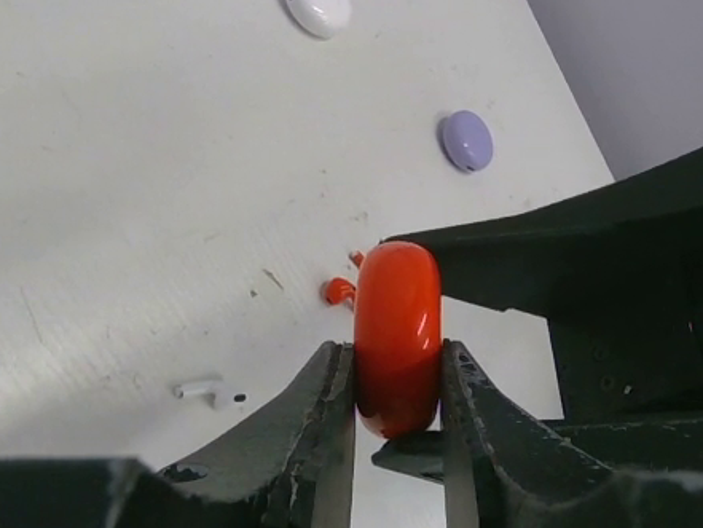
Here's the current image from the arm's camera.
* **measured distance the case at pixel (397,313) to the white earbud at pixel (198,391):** 19 cm
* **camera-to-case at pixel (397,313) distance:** 14 cm
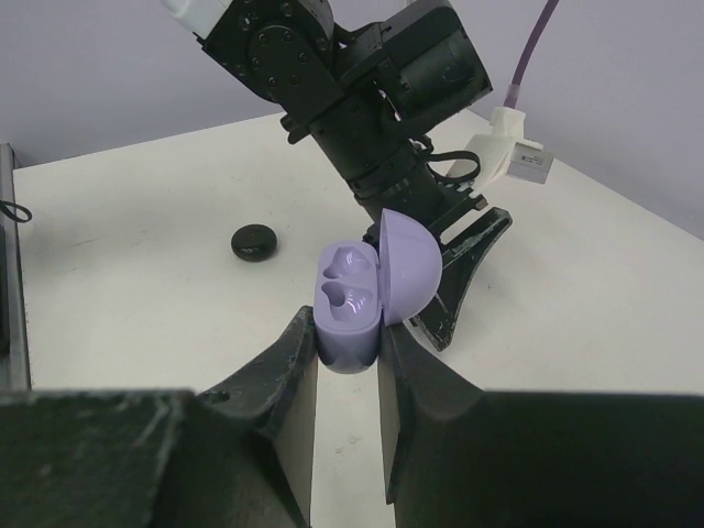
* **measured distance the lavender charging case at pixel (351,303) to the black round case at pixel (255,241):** 34 cm
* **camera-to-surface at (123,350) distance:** 37 cm
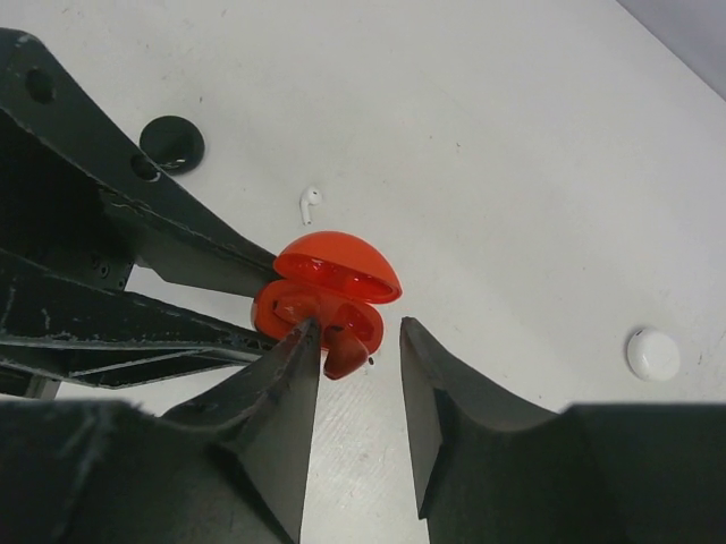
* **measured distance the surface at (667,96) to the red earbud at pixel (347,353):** 54 cm
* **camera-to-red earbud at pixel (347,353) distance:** 16 cm
